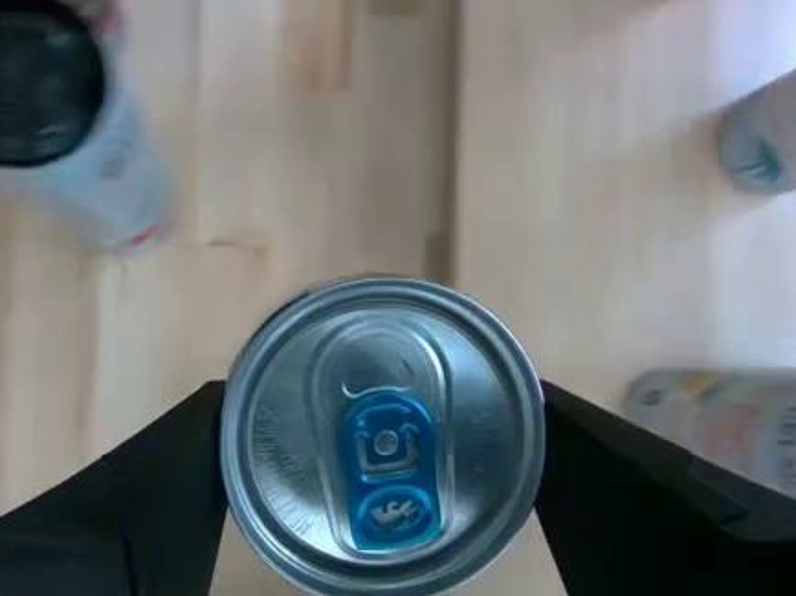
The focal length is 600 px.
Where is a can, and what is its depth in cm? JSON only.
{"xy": [384, 417], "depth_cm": 9.4}
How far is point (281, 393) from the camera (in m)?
0.094
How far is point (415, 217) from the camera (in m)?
0.344
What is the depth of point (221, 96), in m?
0.335
